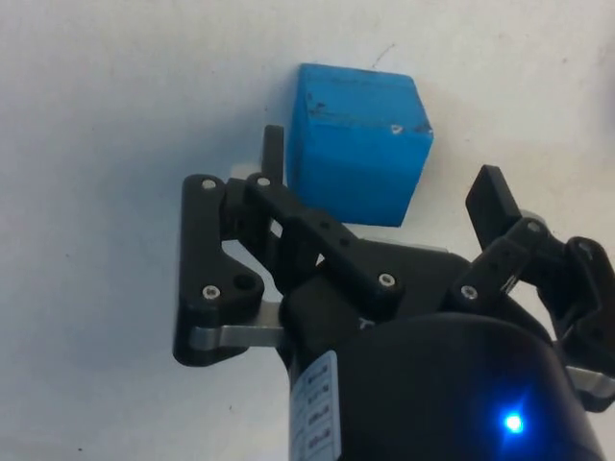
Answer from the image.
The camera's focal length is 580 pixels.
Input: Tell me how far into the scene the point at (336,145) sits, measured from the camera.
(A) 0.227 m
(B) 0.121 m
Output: (A) 0.227 m
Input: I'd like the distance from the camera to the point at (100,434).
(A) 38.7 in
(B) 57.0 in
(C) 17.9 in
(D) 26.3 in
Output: (C) 17.9 in
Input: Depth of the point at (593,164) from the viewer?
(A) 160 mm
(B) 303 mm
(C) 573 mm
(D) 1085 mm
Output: (B) 303 mm
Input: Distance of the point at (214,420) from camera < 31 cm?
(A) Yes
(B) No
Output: (B) No
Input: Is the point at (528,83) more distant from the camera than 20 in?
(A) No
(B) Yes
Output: (A) No
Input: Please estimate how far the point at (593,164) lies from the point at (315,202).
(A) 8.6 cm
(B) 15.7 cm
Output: (B) 15.7 cm
